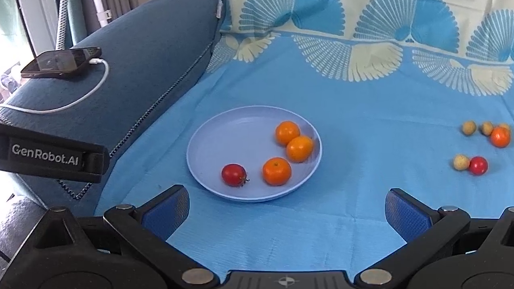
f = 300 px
> Taking the yellow ball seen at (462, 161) as reference, does the orange seen at (275, 170) lie to the right or left of it in the picture?
left
> if the fingers only open to 19 millimeters, is the orange seen at (275, 170) narrow enough for them?
nope
> Keeping the yellow ball where it is, which way must the plate seen at (240, 136) be moved to reach it, right or left?
right
